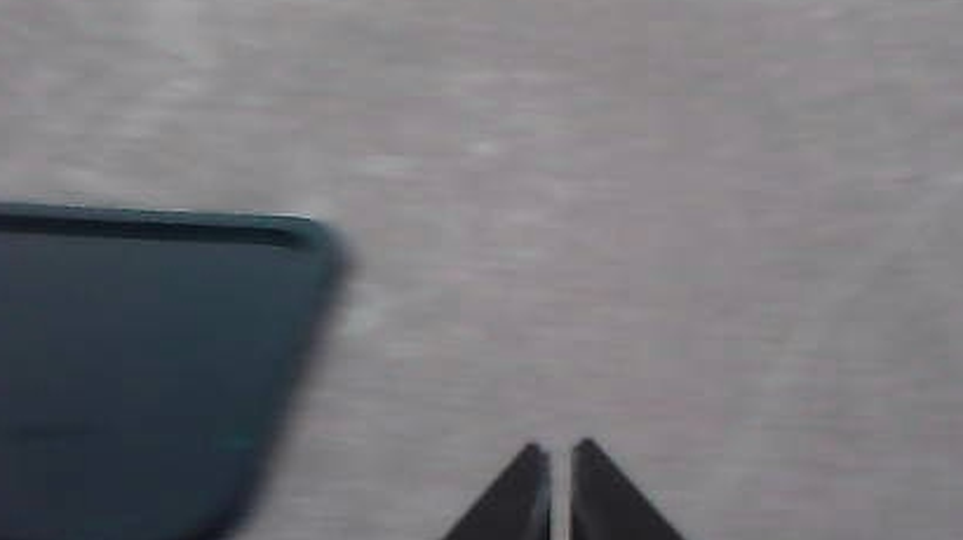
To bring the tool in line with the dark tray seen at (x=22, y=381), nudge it left.
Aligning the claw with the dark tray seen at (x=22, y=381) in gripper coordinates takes 0.161 m left and 0.088 m down.
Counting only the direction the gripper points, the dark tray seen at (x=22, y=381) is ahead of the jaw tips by 0.179 m.
